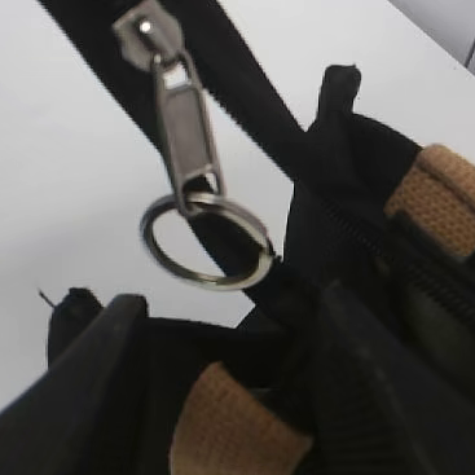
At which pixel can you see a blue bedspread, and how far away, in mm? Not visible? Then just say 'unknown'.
unknown
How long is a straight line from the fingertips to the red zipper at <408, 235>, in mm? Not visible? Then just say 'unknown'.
unknown
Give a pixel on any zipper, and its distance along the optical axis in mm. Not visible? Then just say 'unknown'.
<104, 3>, 88 millimeters
